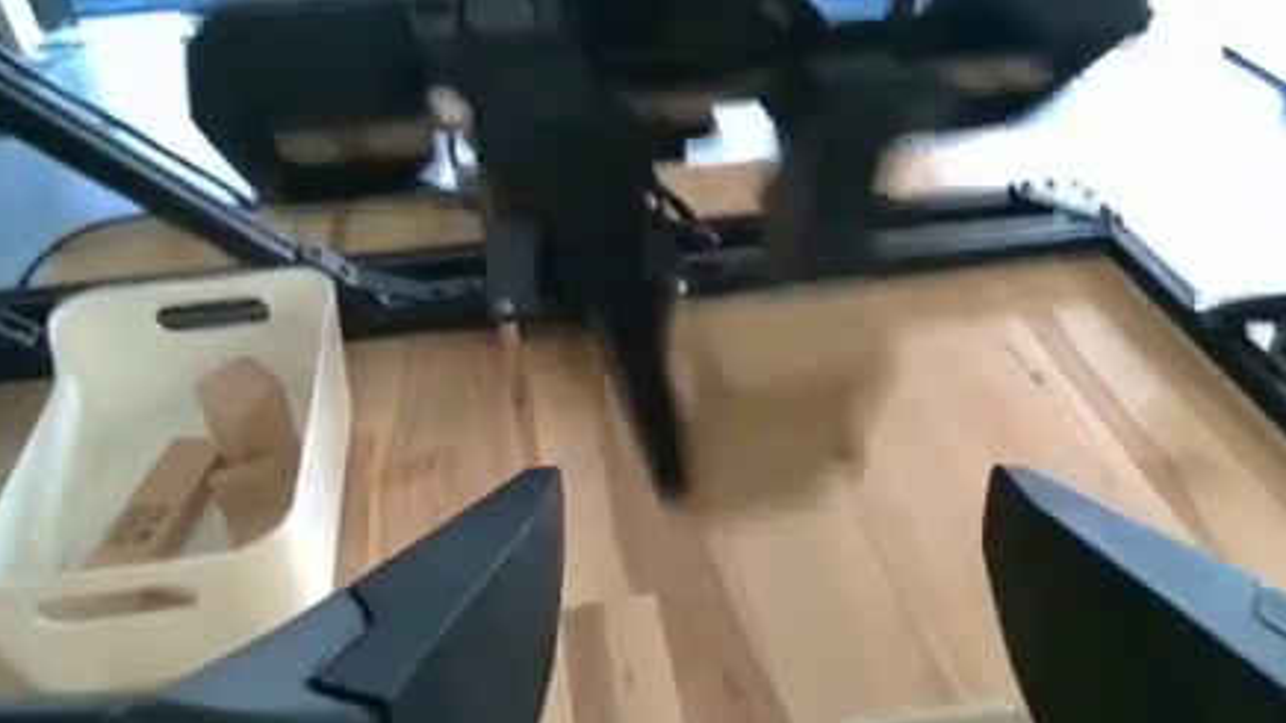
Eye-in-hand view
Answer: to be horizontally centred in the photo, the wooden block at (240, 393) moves right.
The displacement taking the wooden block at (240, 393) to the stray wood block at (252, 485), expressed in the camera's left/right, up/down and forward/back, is 0.5 inches right, 1.7 inches down and 0.6 inches back.
